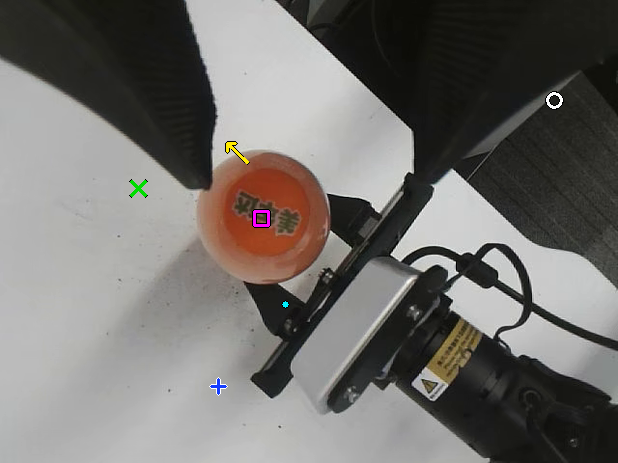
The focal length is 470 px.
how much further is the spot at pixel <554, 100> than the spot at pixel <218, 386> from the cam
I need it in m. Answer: 0.754
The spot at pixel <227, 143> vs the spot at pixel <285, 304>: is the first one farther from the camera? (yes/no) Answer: yes
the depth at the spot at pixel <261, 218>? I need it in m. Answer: 0.152
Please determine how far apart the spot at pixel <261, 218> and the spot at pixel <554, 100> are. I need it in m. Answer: 1.215
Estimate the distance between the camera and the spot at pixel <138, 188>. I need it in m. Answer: 0.376
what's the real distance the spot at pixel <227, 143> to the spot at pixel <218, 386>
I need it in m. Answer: 0.199
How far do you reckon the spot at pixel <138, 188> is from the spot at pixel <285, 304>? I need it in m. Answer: 0.172
